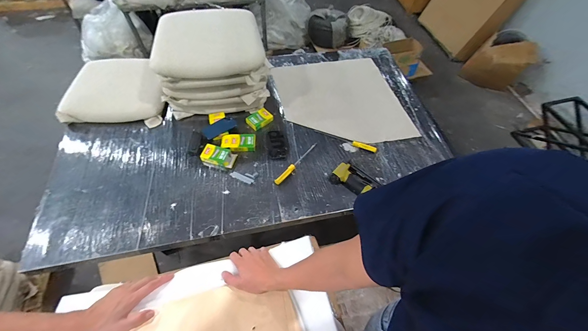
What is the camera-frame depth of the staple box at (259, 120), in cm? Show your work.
Opposite edges: (249, 126), (270, 112)
Real size across the view ≈ 12.6 cm
Size in the image = √((270 − 249)² + (126 − 112)²) = 25 px
Focal length ≈ 250 px
Distance = focal length × real size / size in the image = 250 × 12.6 / 25 = 126.0 cm
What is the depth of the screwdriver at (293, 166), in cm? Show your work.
Opposite edges: (275, 184), (317, 144)
Real size across the view ≈ 26.5 cm
Size in the image = √((317 − 275)² + (184 − 144)²) = 58 px
Distance = focal length × real size / size in the image = 250 × 26.5 / 58 = 114.2 cm
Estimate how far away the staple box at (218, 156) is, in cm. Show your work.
Opposite edges: (201, 152), (234, 162)
Real size across the view ≈ 15.7 cm
Size in the image = √((234 − 201)² + (162 − 152)²) = 34 px
Distance = focal length × real size / size in the image = 250 × 15.7 / 34 = 115.4 cm
